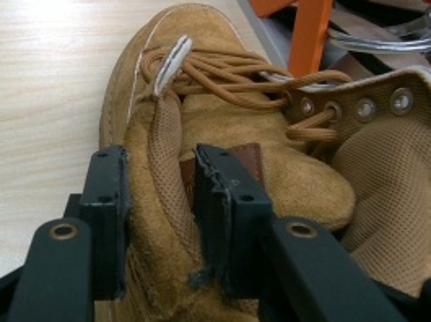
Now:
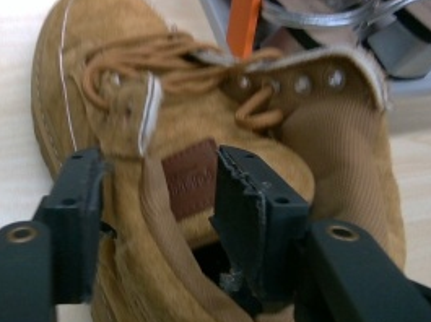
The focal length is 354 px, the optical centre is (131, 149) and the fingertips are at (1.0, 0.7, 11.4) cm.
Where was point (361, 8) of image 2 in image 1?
out of view
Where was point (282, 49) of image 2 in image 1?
[348, 74]
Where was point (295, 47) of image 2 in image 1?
[362, 73]
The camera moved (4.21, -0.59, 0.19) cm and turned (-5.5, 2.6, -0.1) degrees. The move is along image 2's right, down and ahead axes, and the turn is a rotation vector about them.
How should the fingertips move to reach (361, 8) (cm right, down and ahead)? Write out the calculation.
Same point in image 1: out of view, so can't triangulate
Depth by eye ≈ 23.3 cm
Right of the camera ≈ 15.3 cm
Down from the camera ≈ -9.4 cm
From the fingertips = (right, down, depth) − fingertips = (15.3, -9.4, 23.3) − (1.0, 0.7, 11.4) = (14.3, -10.1, 11.9) cm
Between the fingers? no
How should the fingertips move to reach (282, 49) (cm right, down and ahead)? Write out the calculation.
Same point in image 1: (348, 74)
Lens distortion: small
With the camera's turn undone = (348, 74) rotated by (5.5, -2.6, 0.1) degrees = (332, 41)
Disparity in x = 332 − 282 = 50 px
Pixels from centre = 332 − 131 = 201 px
Depth = (focal length × move right − pixels from centre × move ahead) / disparity = (354 × 4.21 − 201 × 0.19) / 50 = (1490.34 − 38.19) / 50 = 1452.15 / 50 = 29.0 cm
Right of the camera = (x − centre x) × depth / focal length = (282 − 131) × 29.0 / 354 = 12.4 cm
Down from the camera = (y − centre y) × depth / focal length = (49 − 149) × 29.0 / 354 = -8.2 cm
From the fingertips = (right, down, depth) − fingertips = (12.4, -8.2, 29.0) − (1.0, 0.7, 11.4) = (11.4, -8.9, 17.6) cm
Between the fingers? no
